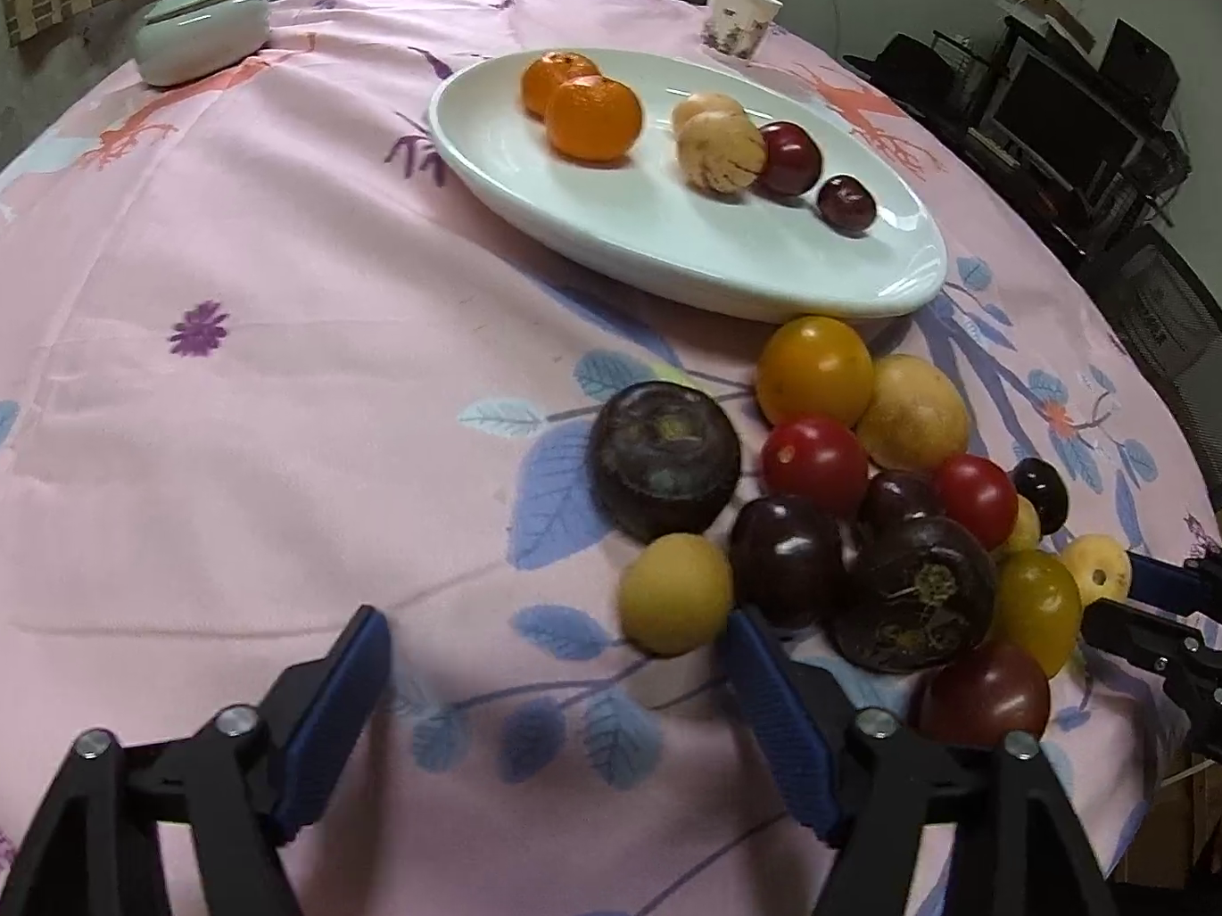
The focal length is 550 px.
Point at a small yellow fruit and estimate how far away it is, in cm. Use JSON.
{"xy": [674, 595], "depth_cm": 11.3}
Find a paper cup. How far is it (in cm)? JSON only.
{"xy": [739, 15], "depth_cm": 35.6}
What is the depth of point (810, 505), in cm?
12.3
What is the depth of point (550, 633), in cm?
12.4
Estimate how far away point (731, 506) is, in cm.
14.6
